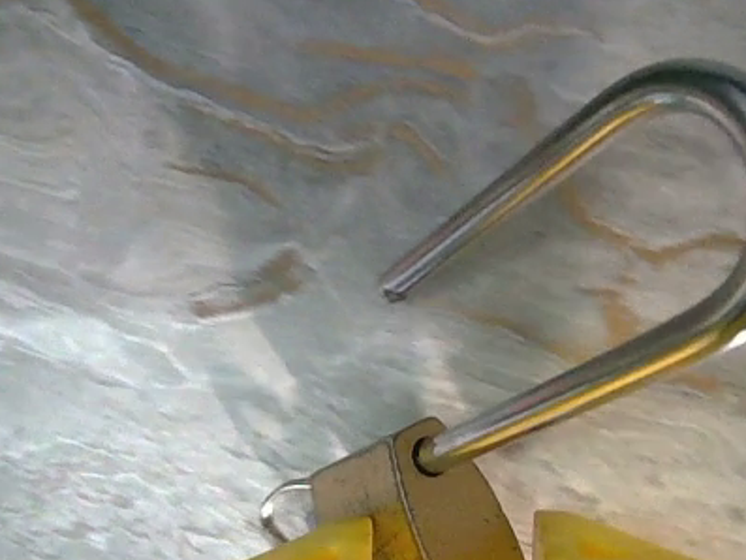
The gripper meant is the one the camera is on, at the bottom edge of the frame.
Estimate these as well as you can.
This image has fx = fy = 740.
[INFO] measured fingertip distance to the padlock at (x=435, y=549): 1.1 cm
